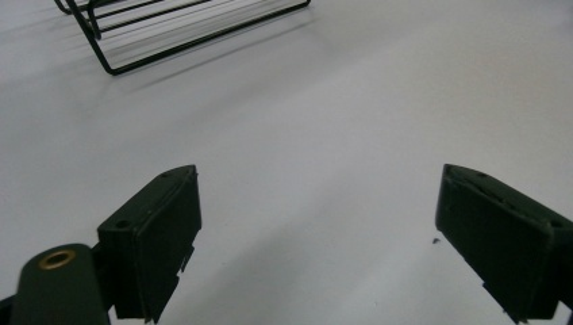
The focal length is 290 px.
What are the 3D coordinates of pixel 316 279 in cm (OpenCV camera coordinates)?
(1.4, 5.5, 13.7)

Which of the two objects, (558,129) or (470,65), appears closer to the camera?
(558,129)

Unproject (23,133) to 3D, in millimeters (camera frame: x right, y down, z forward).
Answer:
(-162, -18, 178)

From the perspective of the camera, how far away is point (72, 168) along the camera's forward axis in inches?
6.52

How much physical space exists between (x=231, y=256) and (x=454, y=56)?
0.250 m

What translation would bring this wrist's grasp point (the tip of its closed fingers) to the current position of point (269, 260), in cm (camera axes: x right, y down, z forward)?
(-1.8, 3.9, 2.7)

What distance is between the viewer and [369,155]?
183 millimetres

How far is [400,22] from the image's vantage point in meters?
0.286

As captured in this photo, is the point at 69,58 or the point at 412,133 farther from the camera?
the point at 69,58

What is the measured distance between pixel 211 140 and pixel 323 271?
10.2 centimetres

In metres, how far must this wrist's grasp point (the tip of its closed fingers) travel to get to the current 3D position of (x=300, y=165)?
0.062

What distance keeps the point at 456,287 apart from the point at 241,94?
0.565ft

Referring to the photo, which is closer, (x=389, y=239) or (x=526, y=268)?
(x=526, y=268)

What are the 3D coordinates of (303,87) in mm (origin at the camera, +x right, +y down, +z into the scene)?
(12, -56, 219)

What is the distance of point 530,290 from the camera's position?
0.064m

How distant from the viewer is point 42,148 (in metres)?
0.173

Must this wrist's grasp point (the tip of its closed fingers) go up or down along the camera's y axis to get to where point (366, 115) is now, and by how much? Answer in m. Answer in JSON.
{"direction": "up", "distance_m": 0.040}

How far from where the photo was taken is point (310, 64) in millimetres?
236

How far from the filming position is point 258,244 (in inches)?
5.72

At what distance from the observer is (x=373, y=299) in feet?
0.436

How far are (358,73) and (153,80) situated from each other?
156 mm

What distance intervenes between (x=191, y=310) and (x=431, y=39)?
0.287 meters

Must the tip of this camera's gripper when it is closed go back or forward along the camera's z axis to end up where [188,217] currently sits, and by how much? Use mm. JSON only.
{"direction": "back", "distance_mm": 28}

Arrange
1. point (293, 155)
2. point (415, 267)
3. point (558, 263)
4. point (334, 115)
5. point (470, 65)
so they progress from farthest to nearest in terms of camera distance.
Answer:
1. point (470, 65)
2. point (334, 115)
3. point (293, 155)
4. point (415, 267)
5. point (558, 263)

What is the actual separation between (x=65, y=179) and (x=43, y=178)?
0.012 m

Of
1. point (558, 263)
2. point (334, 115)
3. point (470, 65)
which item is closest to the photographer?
point (558, 263)

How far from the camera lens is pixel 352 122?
200mm
